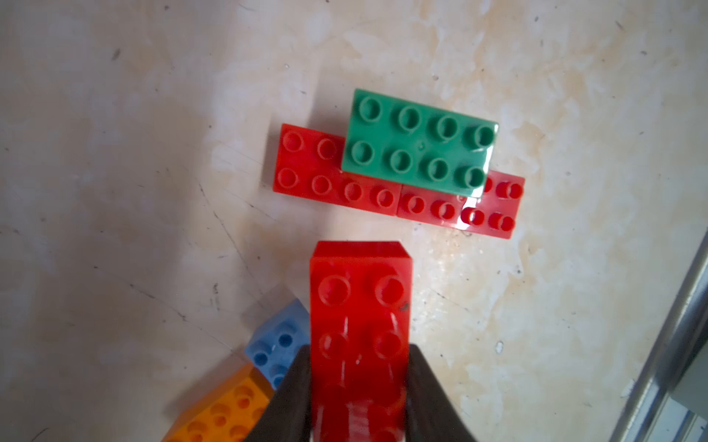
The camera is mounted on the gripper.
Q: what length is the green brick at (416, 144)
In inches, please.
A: 2.4 inches
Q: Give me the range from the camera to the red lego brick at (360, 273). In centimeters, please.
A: 7.2 centimeters
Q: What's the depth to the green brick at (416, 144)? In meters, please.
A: 0.104 meters
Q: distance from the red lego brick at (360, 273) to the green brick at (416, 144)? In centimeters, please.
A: 5.9 centimeters
